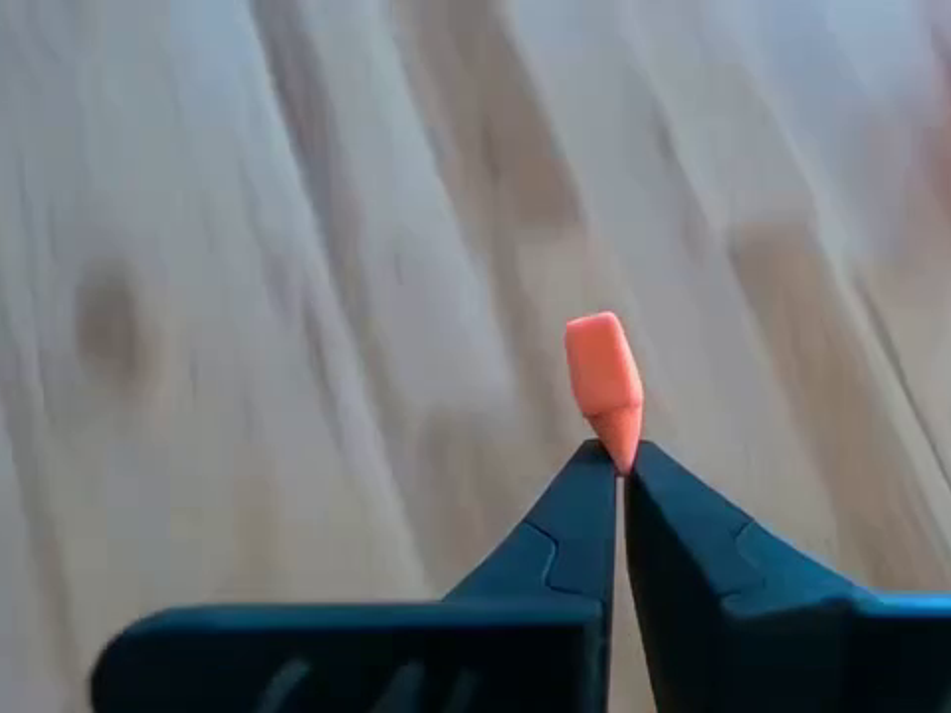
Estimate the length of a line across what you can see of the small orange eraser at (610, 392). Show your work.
Actual size ≈ 1.0 cm
Edges: (577, 402), (640, 384)
Apparent size = sqrt((640 - 577)^2 + (402 - 384)^2) = 66 px
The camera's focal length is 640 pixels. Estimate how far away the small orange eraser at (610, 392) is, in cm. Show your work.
Depth = focal length * actual size / apparent size = 640 * 1.0 / 66 = 9.7 cm
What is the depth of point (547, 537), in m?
0.070
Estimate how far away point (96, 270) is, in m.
0.189
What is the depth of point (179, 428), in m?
0.184
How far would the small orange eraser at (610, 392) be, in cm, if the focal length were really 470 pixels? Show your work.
Depth = focal length * actual size / apparent size = 470 * 1.0 / 66 = 7.1 cm
